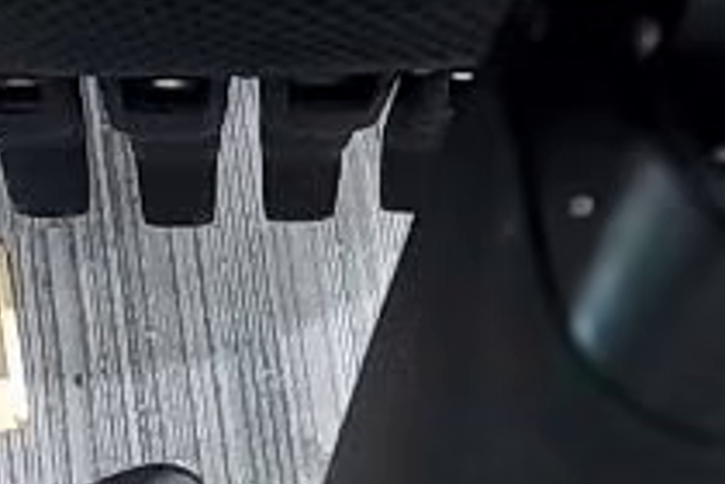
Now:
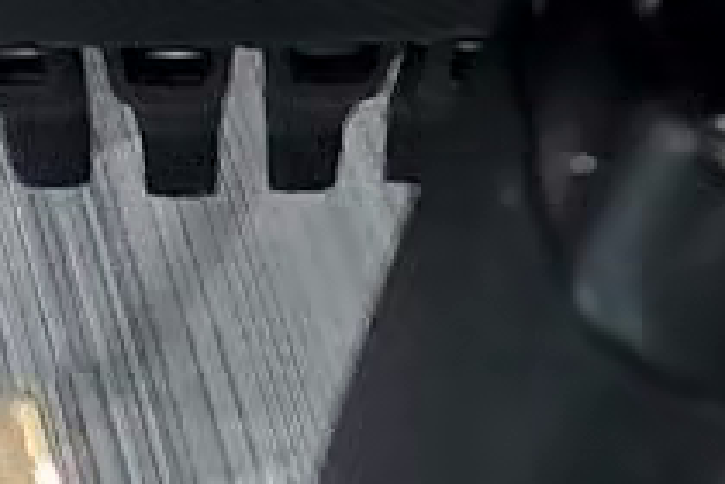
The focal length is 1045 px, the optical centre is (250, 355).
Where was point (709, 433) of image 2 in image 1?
on the gripper
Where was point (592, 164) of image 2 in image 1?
on the gripper
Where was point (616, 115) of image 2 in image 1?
on the gripper
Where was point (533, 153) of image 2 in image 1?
on the gripper
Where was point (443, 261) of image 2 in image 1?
on the gripper
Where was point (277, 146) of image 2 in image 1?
on the gripper
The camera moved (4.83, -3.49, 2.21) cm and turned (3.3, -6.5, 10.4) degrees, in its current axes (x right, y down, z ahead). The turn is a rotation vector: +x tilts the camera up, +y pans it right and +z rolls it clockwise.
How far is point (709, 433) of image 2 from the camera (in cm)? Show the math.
In image 1: it moves with the camera, so can't triangulate
Depth by eye ~ 4.7 cm
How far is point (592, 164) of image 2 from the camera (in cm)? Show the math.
In image 1: it moves with the camera, so can't triangulate
Depth by eye ~ 4.8 cm
